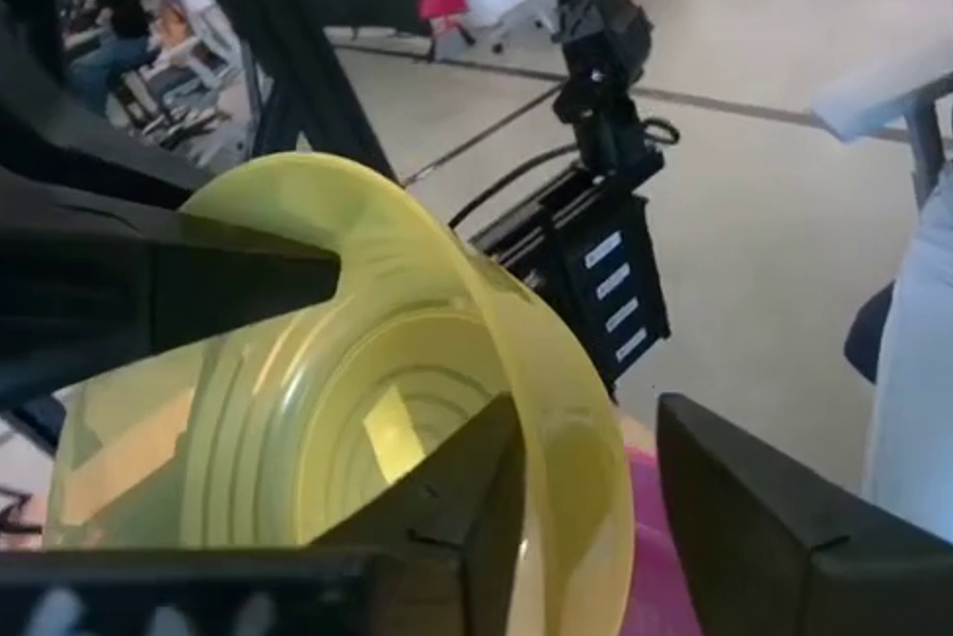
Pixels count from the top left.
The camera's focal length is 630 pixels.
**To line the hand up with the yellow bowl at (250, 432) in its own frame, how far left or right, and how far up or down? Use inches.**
3.3 inches to the left, 1.1 inches down

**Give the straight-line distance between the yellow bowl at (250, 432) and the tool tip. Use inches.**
3.9 inches

